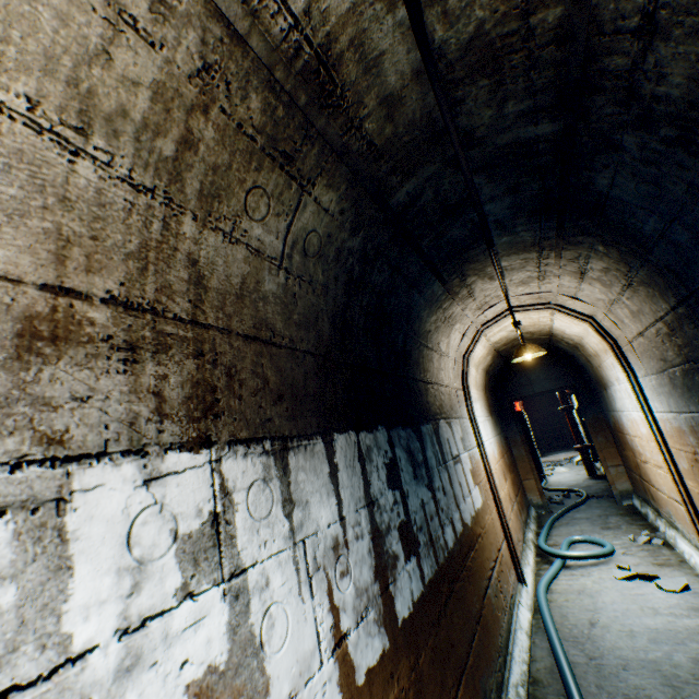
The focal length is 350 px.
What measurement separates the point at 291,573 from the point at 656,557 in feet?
16.4

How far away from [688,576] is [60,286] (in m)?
5.36

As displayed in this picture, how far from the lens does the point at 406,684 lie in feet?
4.52

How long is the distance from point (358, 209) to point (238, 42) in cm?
80

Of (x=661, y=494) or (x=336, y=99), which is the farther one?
(x=661, y=494)

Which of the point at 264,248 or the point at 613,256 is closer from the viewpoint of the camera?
the point at 264,248

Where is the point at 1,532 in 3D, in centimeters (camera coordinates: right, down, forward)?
(-55, 29, 55)

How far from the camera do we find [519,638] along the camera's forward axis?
289cm

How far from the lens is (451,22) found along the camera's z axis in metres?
1.13

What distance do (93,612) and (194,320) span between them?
2.20ft

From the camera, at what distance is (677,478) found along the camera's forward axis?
10.7 ft

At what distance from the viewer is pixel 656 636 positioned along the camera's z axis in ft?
8.93

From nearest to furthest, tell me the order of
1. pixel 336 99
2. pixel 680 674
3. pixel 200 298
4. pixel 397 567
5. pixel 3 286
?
pixel 3 286 → pixel 200 298 → pixel 336 99 → pixel 397 567 → pixel 680 674

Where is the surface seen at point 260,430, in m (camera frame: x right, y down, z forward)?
(-0.29, 0.26, 1.12)

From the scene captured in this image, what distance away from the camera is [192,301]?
1006mm

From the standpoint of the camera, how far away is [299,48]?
105cm

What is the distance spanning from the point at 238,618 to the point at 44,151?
113 cm

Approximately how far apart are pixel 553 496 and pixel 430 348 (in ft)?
22.2

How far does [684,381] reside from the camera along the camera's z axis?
2.45m

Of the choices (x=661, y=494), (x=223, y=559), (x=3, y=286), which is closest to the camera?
(x=3, y=286)

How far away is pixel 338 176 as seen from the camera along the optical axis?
145cm

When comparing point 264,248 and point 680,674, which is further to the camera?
point 680,674

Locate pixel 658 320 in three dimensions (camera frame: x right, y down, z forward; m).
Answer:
(2.18, -0.20, 2.47)
